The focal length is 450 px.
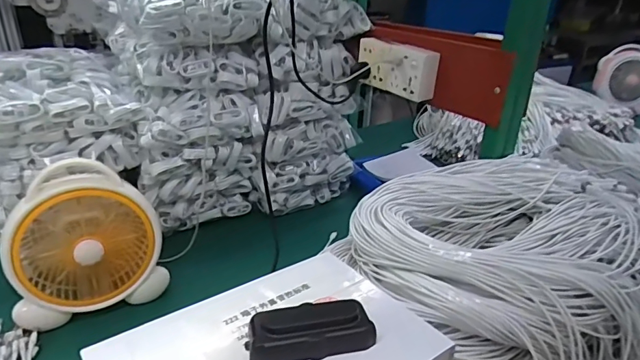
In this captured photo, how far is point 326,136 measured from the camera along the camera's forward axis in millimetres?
1009

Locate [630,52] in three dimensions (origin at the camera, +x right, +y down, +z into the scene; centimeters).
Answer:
(130.0, -53.6, 188.1)

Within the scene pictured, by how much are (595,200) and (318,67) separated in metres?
0.56

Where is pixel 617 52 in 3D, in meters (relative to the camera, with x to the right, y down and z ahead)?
(1.257, -0.538, 1.901)

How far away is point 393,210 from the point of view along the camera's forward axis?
60.6 cm

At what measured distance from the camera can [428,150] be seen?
1.38 m

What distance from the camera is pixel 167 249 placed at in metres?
0.91

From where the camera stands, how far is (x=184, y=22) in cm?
79.1

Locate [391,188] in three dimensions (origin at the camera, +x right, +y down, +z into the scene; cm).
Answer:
(10.6, 1.3, 66.7)

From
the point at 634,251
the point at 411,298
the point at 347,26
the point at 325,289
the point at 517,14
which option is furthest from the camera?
the point at 347,26

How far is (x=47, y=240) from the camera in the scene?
29.05 inches

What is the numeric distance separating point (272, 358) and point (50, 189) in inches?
18.44

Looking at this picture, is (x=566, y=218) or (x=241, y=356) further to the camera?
(x=566, y=218)

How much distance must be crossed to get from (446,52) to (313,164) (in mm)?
385

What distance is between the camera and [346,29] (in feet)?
3.07

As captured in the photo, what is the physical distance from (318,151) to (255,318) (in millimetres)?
664

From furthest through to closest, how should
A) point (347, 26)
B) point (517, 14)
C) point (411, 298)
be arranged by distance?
point (347, 26)
point (517, 14)
point (411, 298)

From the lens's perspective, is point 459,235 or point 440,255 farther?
point 459,235

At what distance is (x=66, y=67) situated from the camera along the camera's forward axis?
32.41 inches

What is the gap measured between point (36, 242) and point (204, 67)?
41.3 cm

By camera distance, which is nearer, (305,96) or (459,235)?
(459,235)

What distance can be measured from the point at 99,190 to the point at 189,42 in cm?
31.4

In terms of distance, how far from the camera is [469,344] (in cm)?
50.2
